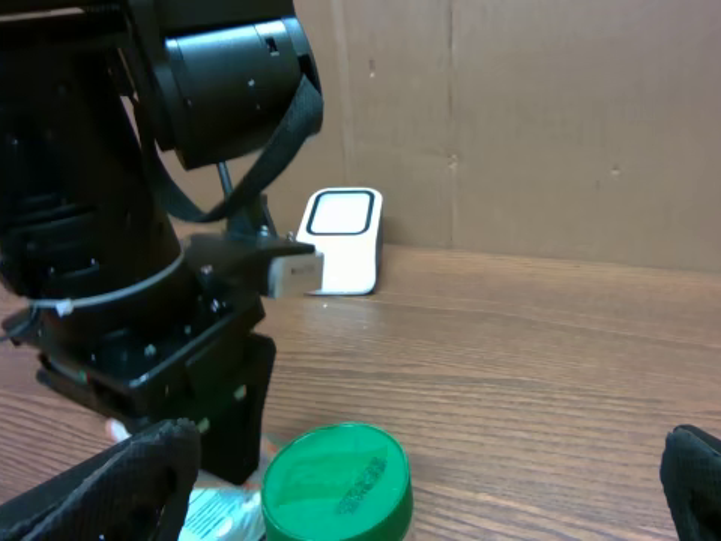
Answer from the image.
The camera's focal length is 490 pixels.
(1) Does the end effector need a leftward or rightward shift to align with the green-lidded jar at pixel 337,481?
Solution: Left
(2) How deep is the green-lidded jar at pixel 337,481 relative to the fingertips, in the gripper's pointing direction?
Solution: 84 millimeters
